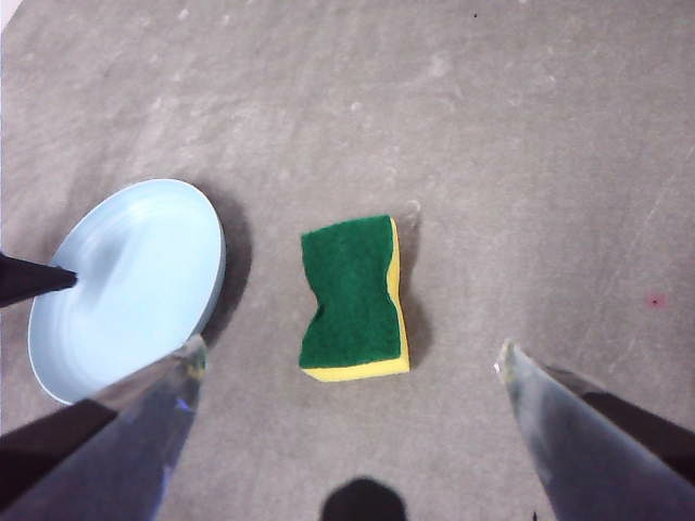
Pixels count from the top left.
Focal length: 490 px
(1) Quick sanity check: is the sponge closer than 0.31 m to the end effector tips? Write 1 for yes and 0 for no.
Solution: 1
